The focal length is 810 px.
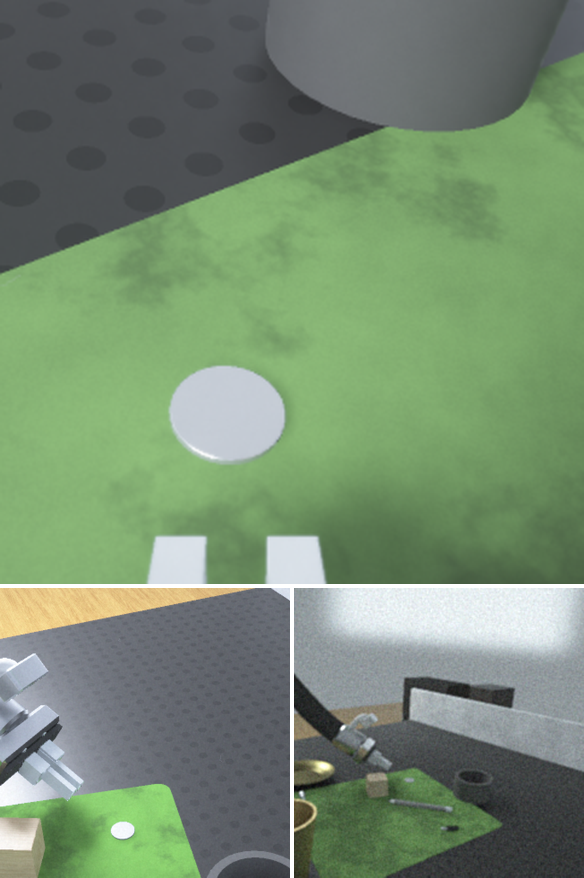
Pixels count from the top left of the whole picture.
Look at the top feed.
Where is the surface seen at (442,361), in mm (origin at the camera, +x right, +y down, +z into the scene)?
(34, 16, 186)

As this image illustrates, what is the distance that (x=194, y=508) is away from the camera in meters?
0.150

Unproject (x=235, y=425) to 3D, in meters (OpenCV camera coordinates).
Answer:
(-0.011, 0.027, 0.162)

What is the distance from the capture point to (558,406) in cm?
18.2

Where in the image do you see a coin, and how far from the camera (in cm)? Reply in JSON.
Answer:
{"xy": [226, 416], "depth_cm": 16.4}

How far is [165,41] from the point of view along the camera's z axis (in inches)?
10.60

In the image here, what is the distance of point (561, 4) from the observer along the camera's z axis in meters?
0.244

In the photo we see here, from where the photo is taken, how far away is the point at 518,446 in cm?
17.2

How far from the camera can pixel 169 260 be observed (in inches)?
7.72

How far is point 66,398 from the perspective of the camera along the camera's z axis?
163 mm

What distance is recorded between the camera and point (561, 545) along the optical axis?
6.19 inches
